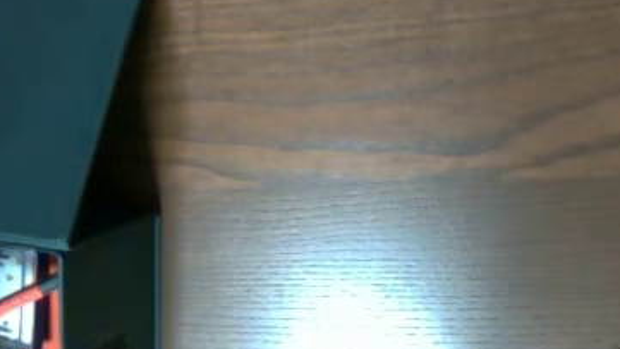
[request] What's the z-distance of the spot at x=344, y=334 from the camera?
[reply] Roughly 33.7cm
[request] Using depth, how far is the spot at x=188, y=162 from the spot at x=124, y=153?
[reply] Roughly 4.2cm
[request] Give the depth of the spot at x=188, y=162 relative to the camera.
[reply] Roughly 34.8cm
